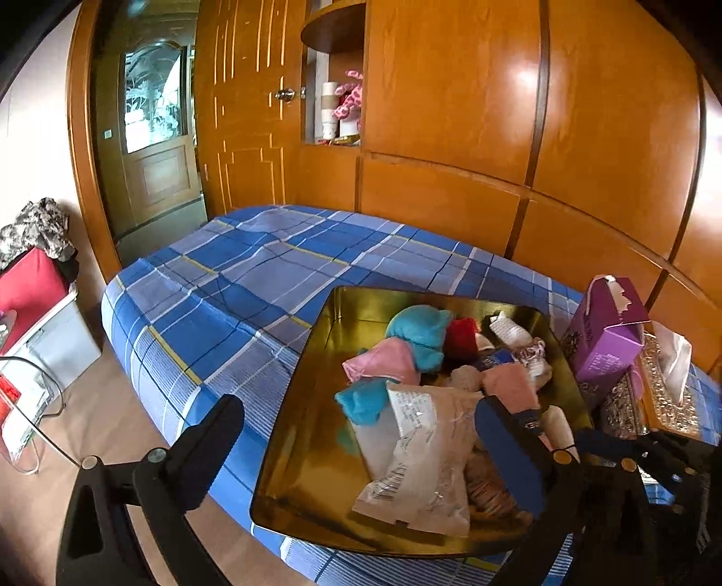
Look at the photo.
From where the picture was taken, the blue plaid bed @ (235,280) is about 42.9 cm away.
Relative to the camera, the teal plush @ (422,331) sits at a depth of 25.7 cm.
As the crow flies, the red plush @ (463,336) to the blue plaid bed @ (235,280) is 35.9 cm.
In this photo, of the pink cloth @ (384,363) and the red plush @ (463,336), the one closer to the camera is the pink cloth.
The surface at (382,136) is at a depth of 53.7 cm.
Checking the surface at (272,143) against the surface at (430,424), the farther from the camera turns out to be the surface at (272,143).
Of the surface at (344,233) and the surface at (421,327), the camera is farther from the surface at (344,233).
Seen from the camera, the surface at (182,229) lies at a depth of 249.1 cm.
